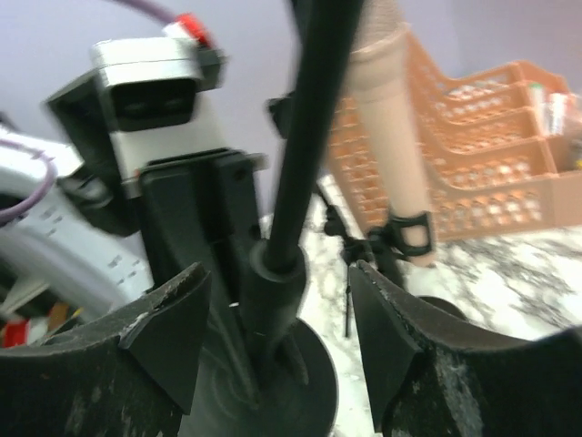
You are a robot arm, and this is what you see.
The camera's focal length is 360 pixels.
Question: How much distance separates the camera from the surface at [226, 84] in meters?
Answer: 0.701 m

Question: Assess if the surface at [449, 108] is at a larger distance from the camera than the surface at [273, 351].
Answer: yes

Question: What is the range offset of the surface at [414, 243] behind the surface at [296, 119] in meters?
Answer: 0.229 m

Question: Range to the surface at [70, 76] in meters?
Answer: 0.613 m

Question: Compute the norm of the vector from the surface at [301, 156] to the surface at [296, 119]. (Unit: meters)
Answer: 0.009 m

